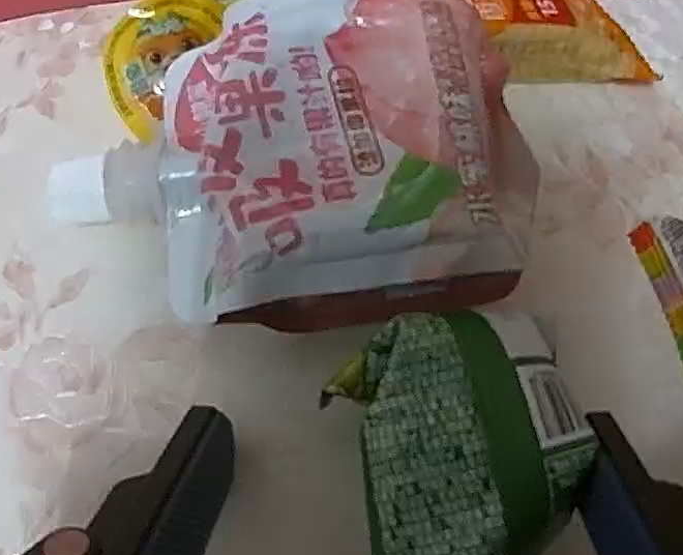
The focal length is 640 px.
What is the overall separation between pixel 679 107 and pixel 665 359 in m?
0.096

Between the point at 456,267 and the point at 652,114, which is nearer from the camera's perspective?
the point at 456,267

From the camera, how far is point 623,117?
0.182 m

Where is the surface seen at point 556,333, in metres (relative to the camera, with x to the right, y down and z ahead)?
(0.052, 0.014, 0.147)

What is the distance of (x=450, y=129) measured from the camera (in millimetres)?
117

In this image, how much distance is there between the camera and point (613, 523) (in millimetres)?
90

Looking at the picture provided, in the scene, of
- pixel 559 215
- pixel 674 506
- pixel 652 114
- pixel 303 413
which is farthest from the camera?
pixel 652 114

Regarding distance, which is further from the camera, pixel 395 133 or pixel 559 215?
pixel 559 215

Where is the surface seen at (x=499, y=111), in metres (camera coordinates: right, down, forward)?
(0.032, -0.034, 0.123)

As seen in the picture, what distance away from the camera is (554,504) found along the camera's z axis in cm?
9.9

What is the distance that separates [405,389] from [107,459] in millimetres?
65

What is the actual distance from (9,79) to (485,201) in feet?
0.461

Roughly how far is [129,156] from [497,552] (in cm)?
10.8

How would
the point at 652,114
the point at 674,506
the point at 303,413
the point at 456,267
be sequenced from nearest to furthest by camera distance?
1. the point at 674,506
2. the point at 456,267
3. the point at 303,413
4. the point at 652,114

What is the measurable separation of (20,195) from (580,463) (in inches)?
5.55

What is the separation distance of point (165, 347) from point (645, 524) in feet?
0.331

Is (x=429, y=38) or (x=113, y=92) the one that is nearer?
(x=429, y=38)

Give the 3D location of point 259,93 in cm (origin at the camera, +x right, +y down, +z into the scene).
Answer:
(-1.7, -3.7, 12.5)

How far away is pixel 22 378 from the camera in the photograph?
12.7 centimetres

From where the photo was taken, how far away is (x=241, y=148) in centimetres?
12.2

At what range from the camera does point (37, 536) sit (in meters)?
0.113

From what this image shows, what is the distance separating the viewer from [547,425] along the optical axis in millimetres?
102

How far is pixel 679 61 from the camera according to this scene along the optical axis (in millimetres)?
201
